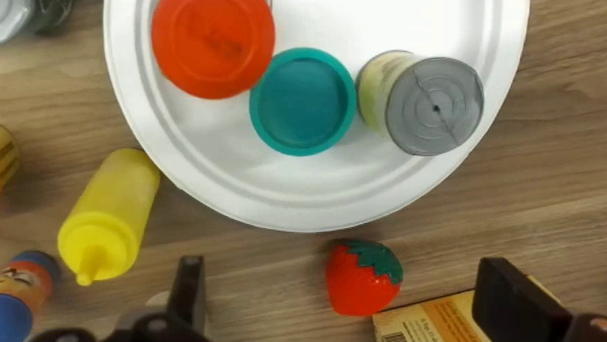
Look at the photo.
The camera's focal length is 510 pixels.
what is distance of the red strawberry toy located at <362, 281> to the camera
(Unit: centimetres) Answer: 29.4 centimetres.
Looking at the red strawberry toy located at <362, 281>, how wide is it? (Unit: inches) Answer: 1.8 inches.
